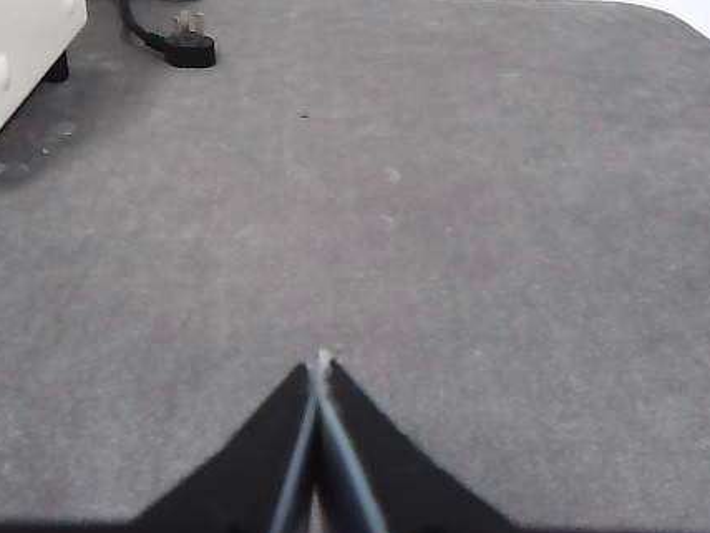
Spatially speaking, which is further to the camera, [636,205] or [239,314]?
[636,205]

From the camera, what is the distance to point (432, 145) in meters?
0.47

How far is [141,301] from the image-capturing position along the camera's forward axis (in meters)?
0.32

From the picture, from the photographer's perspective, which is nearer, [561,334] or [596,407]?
[596,407]

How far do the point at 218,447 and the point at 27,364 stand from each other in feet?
0.28

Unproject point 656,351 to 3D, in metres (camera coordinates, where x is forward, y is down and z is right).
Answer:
(0.330, 0.036, 0.129)

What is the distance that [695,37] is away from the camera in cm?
69.0

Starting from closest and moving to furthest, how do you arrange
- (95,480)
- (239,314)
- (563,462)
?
(95,480) < (563,462) < (239,314)

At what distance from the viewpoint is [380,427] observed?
0.343 ft

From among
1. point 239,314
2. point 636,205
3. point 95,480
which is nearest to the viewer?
point 95,480

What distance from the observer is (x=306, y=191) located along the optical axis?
0.41m

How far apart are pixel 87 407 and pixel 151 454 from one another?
0.03 m

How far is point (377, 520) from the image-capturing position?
0.08m

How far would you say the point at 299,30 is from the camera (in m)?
0.62

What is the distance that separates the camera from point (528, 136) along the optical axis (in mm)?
491

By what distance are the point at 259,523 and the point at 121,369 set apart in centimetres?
22.6

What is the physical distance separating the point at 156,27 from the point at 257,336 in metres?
0.39

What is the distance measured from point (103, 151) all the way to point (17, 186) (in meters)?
0.06

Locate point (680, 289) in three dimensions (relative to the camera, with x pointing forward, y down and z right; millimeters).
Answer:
(367, 11, 156)

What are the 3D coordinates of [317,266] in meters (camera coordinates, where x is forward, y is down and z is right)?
(0.356, 0.000, -0.018)

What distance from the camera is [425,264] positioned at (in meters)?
0.36

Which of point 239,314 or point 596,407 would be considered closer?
point 596,407

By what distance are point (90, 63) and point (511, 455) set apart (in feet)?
1.36
